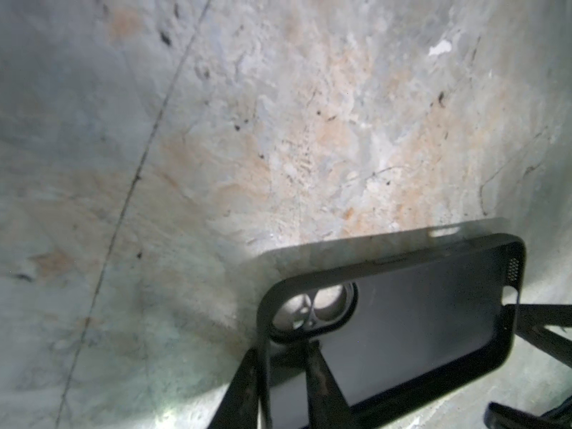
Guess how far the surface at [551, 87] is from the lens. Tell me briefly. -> About 12.4 centimeters from the camera.
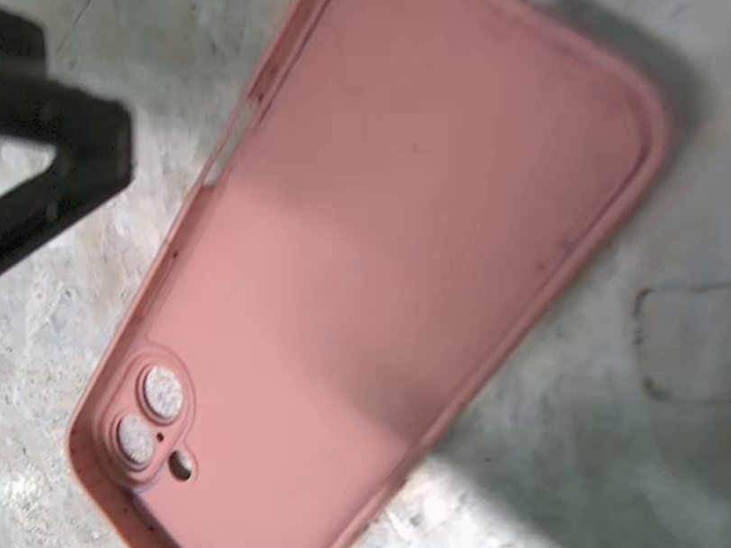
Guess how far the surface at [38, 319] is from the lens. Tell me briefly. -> About 17.7 centimeters from the camera.
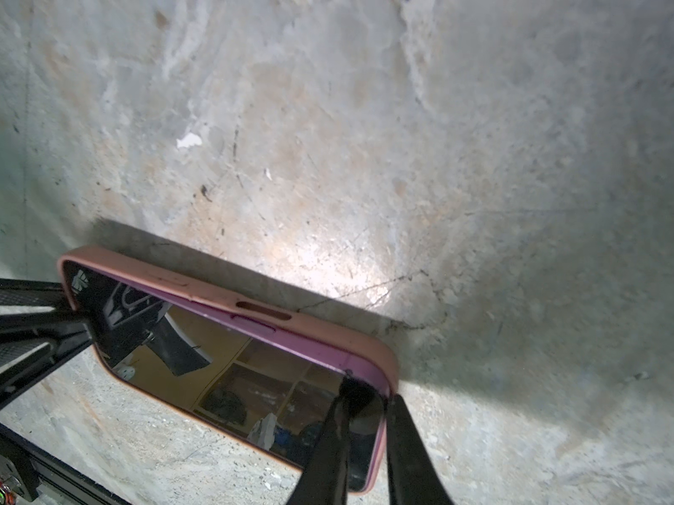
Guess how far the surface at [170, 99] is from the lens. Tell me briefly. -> About 10.0 centimeters from the camera.
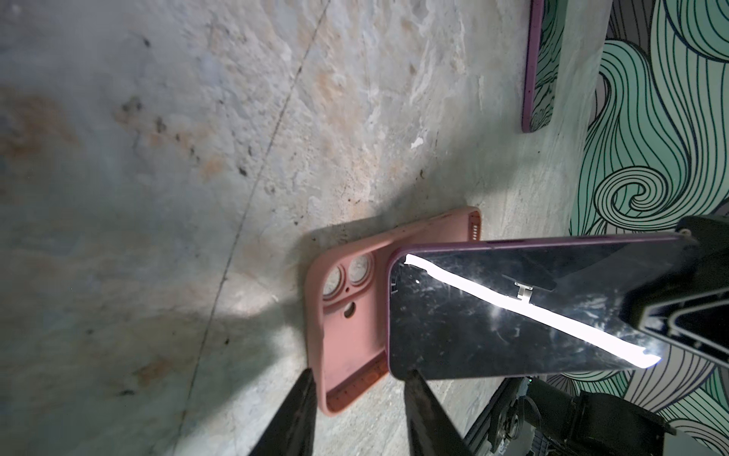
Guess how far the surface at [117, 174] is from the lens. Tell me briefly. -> About 6.3 centimeters from the camera.
